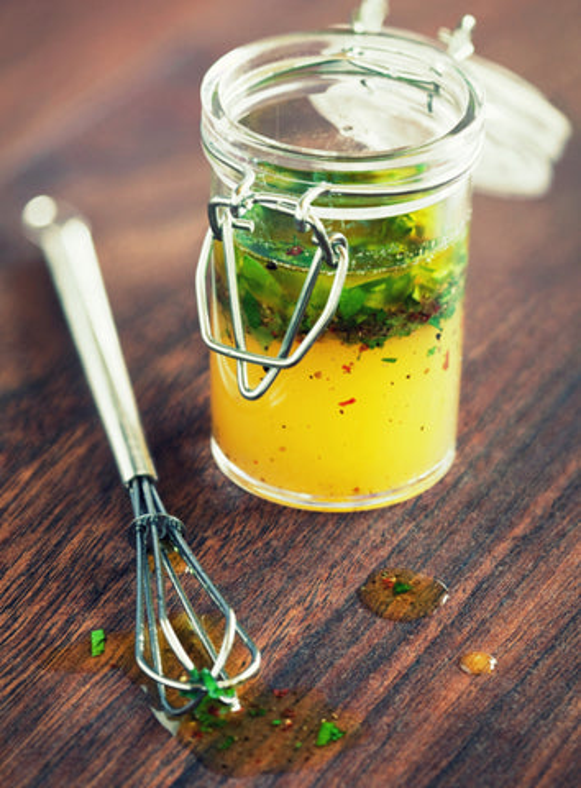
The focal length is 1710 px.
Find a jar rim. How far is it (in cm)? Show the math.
Location: (335, 163)
Opposite edges: (204, 100), (483, 123)
Size in pixels = √((483 − 204)² + (123 − 100)²) = 280 px
Physical size ≈ 6.6 cm
Depth = focal length × physical size / size in pixels = 1710 × 6.6 / 280 = 40.3 cm
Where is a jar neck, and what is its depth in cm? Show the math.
Location: (330, 91)
Opposite edges: (202, 114), (481, 123)
Size in pixels = √((481 − 202)² + (123 − 114)²) = 279 px
Physical size ≈ 6.9 cm
Depth = focal length × physical size / size in pixels = 1710 × 6.9 / 279 = 42.3 cm
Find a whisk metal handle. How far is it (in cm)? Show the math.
Location: (91, 327)
Opposite edges: (45, 196), (140, 475)
Size in pixels = √((140 − 45)² + (475 − 196)²) = 295 px
Physical size ≈ 8.5 cm
Depth = focal length × physical size / size in pixels = 1710 × 8.5 / 295 = 49.3 cm
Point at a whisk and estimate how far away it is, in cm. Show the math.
Location: (140, 486)
Opposite edges: (46, 196), (233, 708)
Size in pixels = √((233 − 46)² + (708 − 196)²) = 545 px
Physical size ≈ 13.6 cm
Depth = focal length × physical size / size in pixels = 1710 × 13.6 / 545 = 42.7 cm
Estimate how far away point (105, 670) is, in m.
0.398
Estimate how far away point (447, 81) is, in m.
0.420
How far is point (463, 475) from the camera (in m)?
0.453
